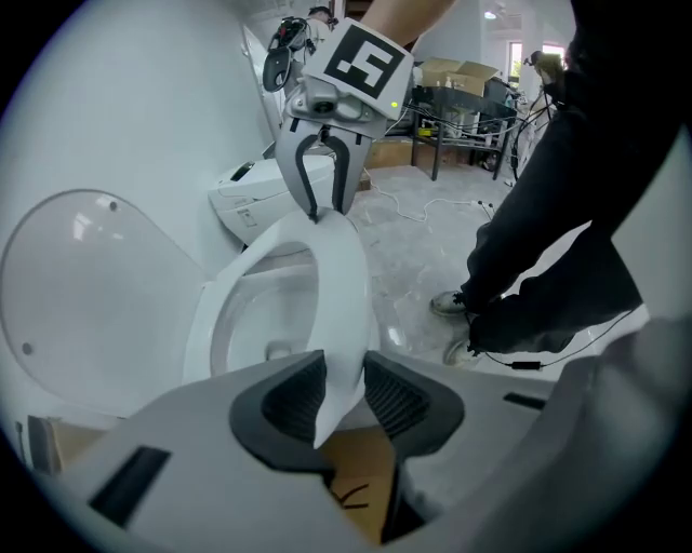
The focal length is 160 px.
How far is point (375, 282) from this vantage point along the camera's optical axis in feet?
2.56

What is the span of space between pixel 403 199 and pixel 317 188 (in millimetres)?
771

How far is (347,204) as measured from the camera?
18.6 centimetres

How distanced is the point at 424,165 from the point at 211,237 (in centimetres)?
208.9

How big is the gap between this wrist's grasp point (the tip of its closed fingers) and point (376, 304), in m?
0.64

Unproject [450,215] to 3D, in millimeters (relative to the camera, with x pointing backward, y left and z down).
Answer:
(-1015, -759, -425)

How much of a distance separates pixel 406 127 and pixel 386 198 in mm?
1205

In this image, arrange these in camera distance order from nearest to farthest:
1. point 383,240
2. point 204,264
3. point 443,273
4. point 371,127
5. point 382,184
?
point 371,127 → point 204,264 → point 443,273 → point 383,240 → point 382,184

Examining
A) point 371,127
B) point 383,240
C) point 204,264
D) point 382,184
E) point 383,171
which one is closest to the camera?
point 371,127

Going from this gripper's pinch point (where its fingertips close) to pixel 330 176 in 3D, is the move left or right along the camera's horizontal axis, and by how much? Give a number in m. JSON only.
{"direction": "left", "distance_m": 0.076}

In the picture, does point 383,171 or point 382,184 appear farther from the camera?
point 383,171

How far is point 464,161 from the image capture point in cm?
156.0

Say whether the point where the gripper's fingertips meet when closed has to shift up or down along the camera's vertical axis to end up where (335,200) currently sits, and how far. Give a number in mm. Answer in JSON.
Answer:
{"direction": "up", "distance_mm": 142}

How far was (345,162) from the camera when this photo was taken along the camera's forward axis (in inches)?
6.21

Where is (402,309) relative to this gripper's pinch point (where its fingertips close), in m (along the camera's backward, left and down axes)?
(-0.600, -0.257, 0.107)

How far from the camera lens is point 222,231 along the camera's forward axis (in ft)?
2.49

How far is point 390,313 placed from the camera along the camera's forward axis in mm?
702

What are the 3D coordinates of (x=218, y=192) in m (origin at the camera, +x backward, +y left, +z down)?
(-0.594, 0.578, -0.377)

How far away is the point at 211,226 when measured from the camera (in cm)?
67.7

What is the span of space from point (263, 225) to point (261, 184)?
8.19 inches

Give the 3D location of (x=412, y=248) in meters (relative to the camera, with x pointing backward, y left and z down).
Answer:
(-0.873, -0.382, -0.144)

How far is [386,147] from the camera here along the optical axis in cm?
142.6

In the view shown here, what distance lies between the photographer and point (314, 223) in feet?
0.64

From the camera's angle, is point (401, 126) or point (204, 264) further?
point (401, 126)

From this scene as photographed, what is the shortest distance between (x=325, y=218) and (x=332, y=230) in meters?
0.03

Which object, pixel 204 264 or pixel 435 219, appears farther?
pixel 435 219

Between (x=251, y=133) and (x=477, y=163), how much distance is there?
8.901 ft
